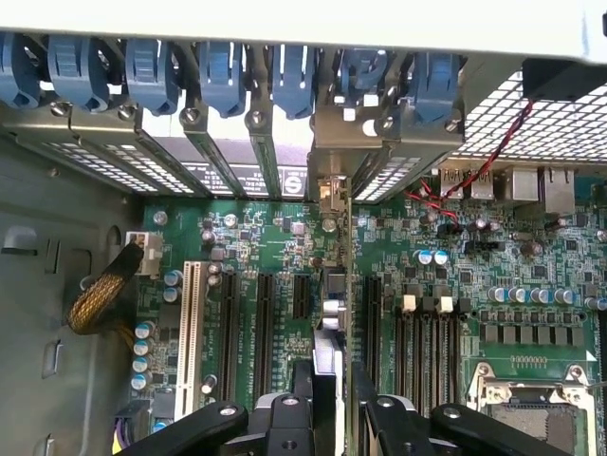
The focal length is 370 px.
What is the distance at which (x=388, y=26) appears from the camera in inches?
2.98

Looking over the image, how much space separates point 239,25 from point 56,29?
3.6cm

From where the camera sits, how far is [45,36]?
0.328 ft

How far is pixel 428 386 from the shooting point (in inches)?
8.44

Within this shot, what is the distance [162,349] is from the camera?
212 millimetres

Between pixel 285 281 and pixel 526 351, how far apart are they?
149mm

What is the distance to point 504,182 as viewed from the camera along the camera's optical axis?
210 mm

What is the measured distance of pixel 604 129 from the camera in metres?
0.152

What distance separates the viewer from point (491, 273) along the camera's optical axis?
0.224 metres

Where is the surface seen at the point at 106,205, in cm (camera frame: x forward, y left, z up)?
(19.4, 10.2, 1.4)

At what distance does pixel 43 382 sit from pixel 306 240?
0.142m

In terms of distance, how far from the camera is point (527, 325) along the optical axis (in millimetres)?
220

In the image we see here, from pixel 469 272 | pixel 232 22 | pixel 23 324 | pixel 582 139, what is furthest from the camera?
pixel 469 272

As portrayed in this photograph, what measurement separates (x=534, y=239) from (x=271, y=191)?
0.536 ft

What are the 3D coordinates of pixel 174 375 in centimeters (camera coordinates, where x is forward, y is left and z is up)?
(21.1, 7.3, -8.1)

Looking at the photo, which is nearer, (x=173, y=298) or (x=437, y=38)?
(x=437, y=38)

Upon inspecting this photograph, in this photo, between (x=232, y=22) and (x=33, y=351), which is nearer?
(x=232, y=22)

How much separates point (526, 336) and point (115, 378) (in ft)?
0.768

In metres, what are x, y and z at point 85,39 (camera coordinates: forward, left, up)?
(0.099, 0.058, 0.051)

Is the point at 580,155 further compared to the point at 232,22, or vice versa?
the point at 580,155

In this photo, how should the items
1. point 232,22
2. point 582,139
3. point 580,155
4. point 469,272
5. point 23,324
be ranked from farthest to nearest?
point 469,272 > point 580,155 > point 582,139 > point 23,324 > point 232,22

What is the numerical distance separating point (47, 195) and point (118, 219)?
6.0cm

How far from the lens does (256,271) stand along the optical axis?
221 millimetres
